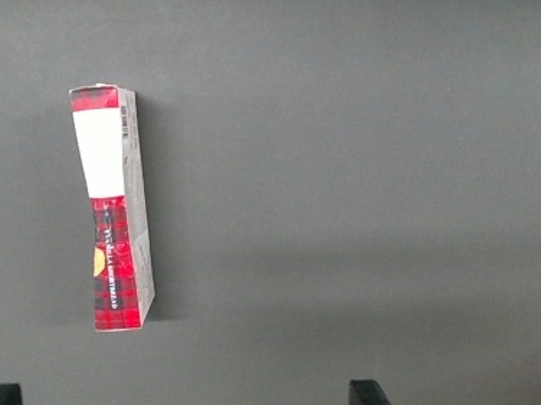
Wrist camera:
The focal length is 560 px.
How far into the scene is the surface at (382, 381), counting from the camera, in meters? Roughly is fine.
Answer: ~0.62m
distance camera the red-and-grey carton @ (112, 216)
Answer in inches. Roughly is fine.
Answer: ~19in
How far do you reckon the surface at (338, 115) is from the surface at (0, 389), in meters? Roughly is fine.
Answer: ~0.44m
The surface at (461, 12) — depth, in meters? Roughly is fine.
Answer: ~0.52m
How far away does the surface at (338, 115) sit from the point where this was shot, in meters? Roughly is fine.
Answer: ~0.53m
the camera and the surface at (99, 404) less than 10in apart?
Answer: nope
